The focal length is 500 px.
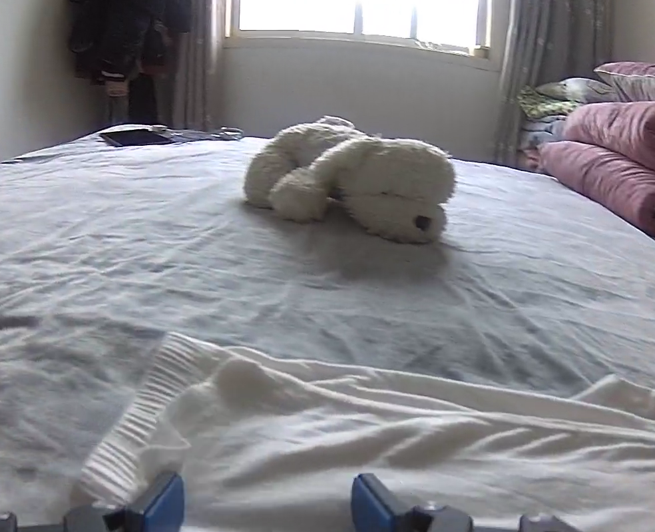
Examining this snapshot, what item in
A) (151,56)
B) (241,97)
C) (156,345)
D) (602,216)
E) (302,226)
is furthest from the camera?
(241,97)

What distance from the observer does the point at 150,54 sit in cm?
224.3

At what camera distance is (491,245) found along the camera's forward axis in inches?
22.16

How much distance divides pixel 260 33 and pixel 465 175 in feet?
5.953

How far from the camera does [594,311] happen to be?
0.408 meters

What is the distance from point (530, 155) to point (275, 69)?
4.398ft

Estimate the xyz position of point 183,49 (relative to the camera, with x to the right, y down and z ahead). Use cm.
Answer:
(-69.9, -116.0, 235.4)

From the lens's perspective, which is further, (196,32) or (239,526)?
(196,32)

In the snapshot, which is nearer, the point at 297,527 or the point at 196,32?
the point at 297,527

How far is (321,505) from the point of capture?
5.90 inches

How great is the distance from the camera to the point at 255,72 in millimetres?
2507

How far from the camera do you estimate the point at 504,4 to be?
88.86 inches

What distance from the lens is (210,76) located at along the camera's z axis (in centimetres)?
240.1

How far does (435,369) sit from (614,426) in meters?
0.106

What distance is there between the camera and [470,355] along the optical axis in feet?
0.966

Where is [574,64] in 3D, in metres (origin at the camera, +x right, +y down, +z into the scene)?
(1.310, -1.113, 2.250)

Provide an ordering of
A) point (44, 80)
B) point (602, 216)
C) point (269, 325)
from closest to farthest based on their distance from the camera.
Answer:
point (269, 325) < point (602, 216) < point (44, 80)

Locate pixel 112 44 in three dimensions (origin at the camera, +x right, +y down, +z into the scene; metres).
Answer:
(-0.950, -1.096, 2.032)

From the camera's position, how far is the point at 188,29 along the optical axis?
7.501 feet

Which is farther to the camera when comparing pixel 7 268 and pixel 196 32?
pixel 196 32

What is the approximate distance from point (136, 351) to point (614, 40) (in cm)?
285.1

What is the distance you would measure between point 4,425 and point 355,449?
0.159m

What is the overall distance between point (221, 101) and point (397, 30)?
3.395 feet
